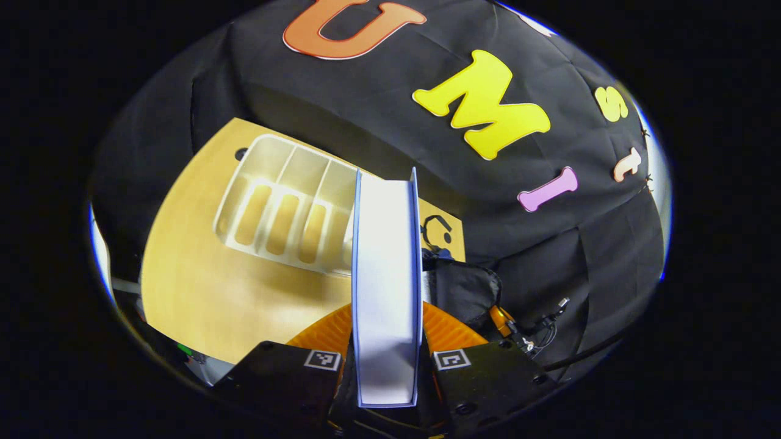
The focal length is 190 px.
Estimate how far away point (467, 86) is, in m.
0.314
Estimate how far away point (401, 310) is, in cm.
9.9
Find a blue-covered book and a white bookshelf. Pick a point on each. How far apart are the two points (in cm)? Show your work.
Blue-covered book: pixel (386, 267), depth ≈ 10.8 cm
White bookshelf: pixel (287, 203), depth ≈ 44.9 cm
Gap across the image ≈ 27.4 cm
Depth gap = 44.9 − 10.8 = 34.1 cm
Total distance = √(gap across the image² + depth gap²) = √(27.4² + 34.1²) = 43.7 cm
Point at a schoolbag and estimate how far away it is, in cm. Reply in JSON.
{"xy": [464, 283], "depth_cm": 51.8}
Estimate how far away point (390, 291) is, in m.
0.103
